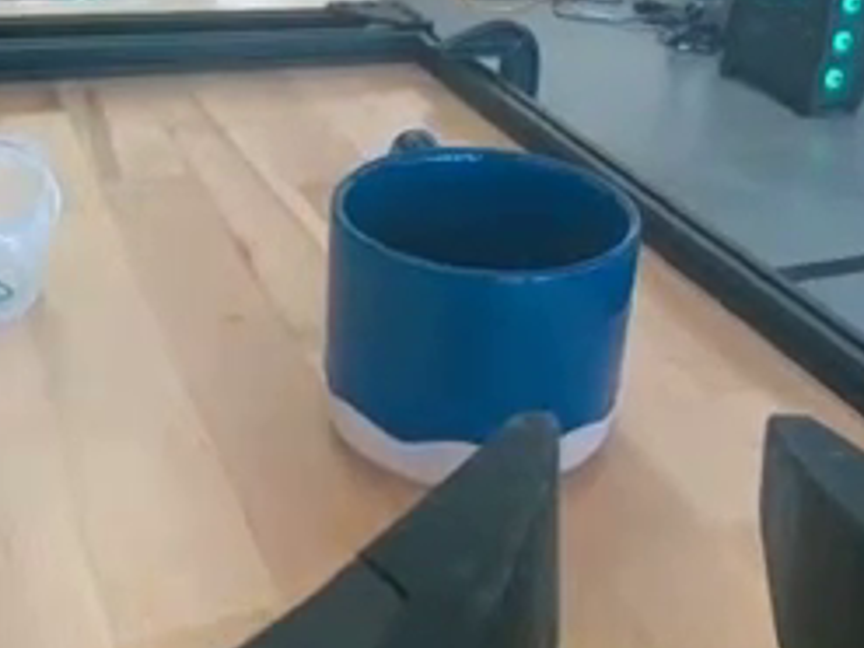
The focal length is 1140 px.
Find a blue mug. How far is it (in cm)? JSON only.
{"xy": [477, 232], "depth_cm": 41.3}
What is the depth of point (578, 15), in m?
4.08
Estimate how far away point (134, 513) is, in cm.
34.3
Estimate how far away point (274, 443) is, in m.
0.38
